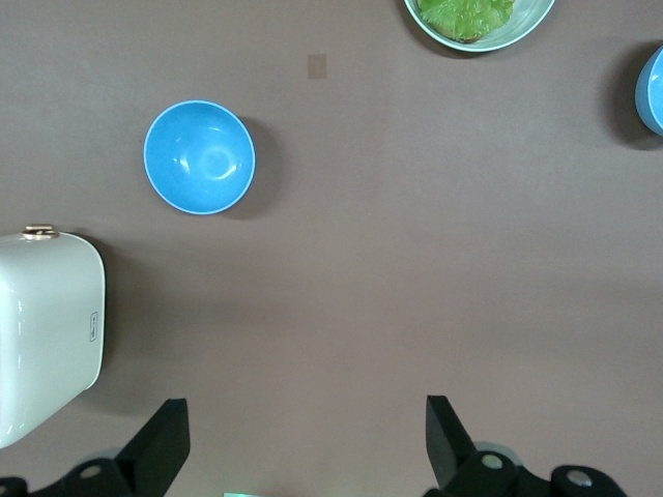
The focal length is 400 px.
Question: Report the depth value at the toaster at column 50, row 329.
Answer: Roughly 450 mm from the viewpoint.

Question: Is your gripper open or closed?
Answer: Your gripper is open, with its two black fingers spread wide apart.

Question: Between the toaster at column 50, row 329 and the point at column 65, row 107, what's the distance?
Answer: Straight line: 290 mm.

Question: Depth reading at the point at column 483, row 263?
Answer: That's 557 mm.

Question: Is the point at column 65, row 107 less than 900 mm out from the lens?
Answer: Yes

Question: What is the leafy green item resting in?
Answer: It is resting in a pale green dish.

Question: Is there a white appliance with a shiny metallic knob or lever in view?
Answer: Yes, a white appliance with a shiny metallic knob or lever is at the left edge.

